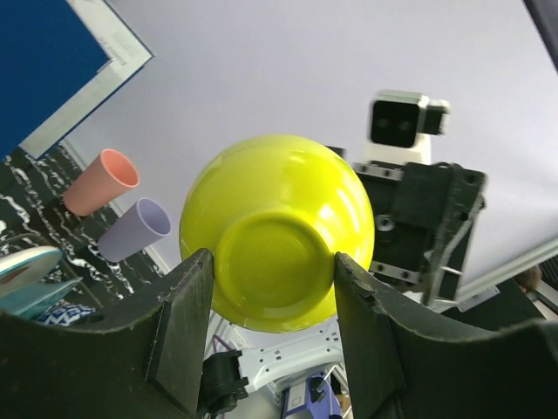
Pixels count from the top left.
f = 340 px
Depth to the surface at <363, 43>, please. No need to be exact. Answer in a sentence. It's about 73 centimeters away.
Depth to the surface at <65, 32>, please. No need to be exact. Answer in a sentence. It's about 41 centimeters away.
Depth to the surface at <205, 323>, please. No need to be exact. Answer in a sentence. It's about 12 centimeters away.
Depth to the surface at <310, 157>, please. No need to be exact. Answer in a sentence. It's about 17 centimeters away.
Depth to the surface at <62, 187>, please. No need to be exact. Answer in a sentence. It's about 67 centimeters away.
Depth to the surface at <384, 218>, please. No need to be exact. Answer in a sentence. It's about 28 centimeters away.
